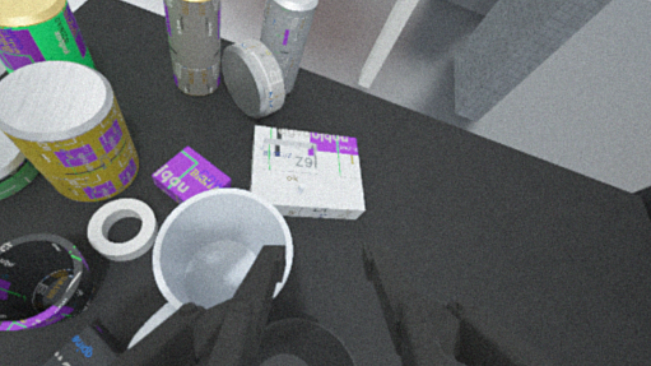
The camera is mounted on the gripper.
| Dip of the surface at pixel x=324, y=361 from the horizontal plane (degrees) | 56 |
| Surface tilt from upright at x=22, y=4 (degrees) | 90 |
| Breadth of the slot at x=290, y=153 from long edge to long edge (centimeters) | 3 |
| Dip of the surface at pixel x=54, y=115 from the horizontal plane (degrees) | 0 |
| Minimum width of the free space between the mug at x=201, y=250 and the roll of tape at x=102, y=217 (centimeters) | 3 |
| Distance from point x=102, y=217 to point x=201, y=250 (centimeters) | 9 |
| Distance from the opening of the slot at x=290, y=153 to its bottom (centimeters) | 1 |
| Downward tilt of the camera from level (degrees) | 58 |
